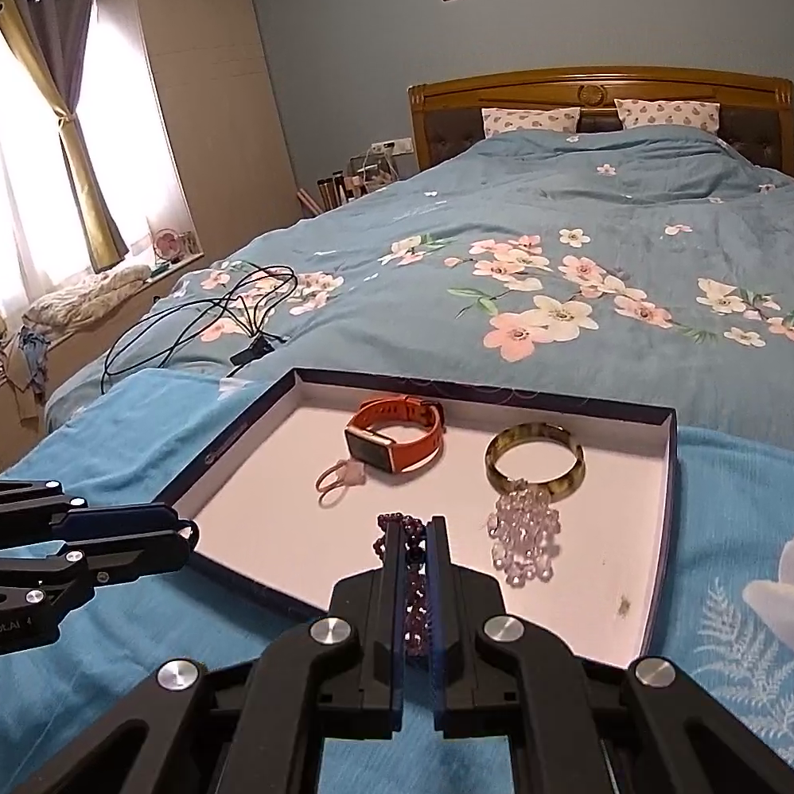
1. Estimate the distance that separates the headboard near (755, 126) and the orange watch near (375, 449).
A: 1361 millimetres B: 2116 millimetres
B: 2116 millimetres
2. Quick one: is the orange watch near (375, 449) under 100 millimetres wide?
A: No B: Yes
B: Yes
3. How far does the orange watch near (375, 449) lie from the point of view of this shot?
A: 543 millimetres B: 315 millimetres
B: 315 millimetres
